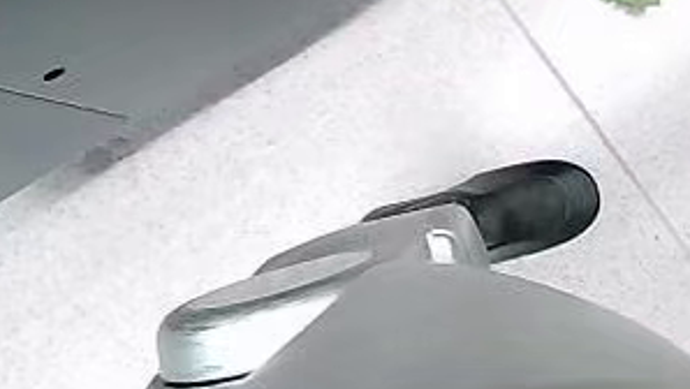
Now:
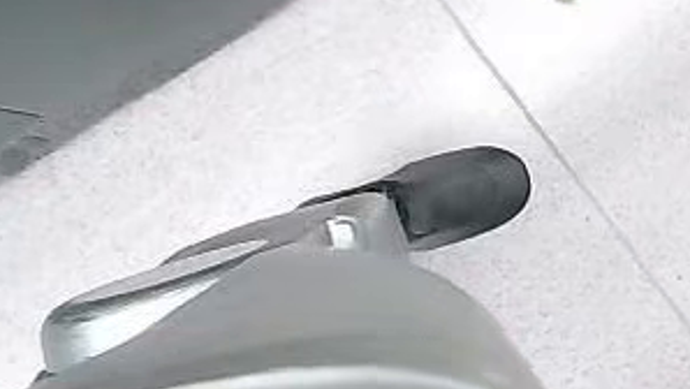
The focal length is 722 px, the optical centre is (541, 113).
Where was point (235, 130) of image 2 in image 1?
[307, 136]
